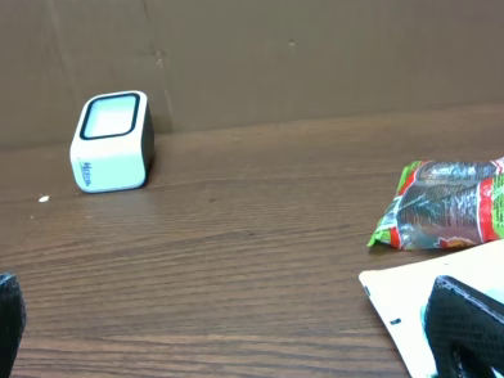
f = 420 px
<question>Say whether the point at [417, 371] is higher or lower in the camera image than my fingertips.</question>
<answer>lower</answer>
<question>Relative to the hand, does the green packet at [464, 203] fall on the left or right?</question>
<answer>right</answer>
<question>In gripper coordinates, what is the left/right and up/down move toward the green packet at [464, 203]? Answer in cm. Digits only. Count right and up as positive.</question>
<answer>[18.6, -10.3]</answer>
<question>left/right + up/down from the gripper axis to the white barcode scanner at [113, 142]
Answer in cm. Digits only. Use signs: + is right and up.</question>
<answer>[-13.4, -13.5]</answer>
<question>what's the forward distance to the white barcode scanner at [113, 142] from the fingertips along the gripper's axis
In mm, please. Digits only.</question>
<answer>386</answer>
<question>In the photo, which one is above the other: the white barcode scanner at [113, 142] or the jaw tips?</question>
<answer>the white barcode scanner at [113, 142]</answer>
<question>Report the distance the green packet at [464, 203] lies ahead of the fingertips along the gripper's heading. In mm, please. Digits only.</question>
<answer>202</answer>
